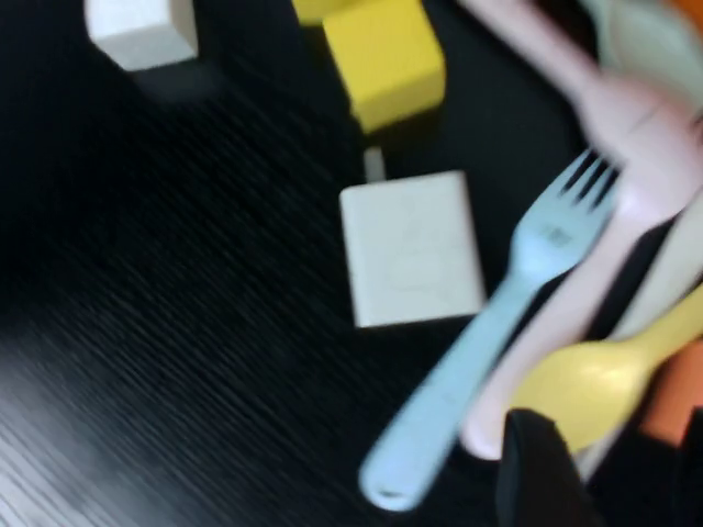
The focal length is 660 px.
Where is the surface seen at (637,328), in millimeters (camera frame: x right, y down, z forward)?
(104, 18, 242)

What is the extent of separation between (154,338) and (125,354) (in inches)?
0.51

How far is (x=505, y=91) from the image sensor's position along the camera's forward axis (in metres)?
0.27

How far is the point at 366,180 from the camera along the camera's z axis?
0.893 ft

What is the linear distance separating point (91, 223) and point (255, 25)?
0.359 feet

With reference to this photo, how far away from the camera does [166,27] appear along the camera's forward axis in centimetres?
26.4

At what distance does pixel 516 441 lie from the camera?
0.10 meters

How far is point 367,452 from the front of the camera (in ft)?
0.84

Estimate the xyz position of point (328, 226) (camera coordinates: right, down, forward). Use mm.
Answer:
(-8, -21, 272)

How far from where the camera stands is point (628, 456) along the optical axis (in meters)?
0.25

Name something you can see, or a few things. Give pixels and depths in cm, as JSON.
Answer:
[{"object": "yellow spoon", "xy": [582, 385], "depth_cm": 23.6}, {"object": "blue fork", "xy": [482, 340], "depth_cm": 25.2}]

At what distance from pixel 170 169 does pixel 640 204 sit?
0.19 m

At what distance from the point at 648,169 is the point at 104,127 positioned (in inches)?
8.72

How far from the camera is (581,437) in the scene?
23.6cm

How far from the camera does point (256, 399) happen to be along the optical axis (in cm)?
27.0
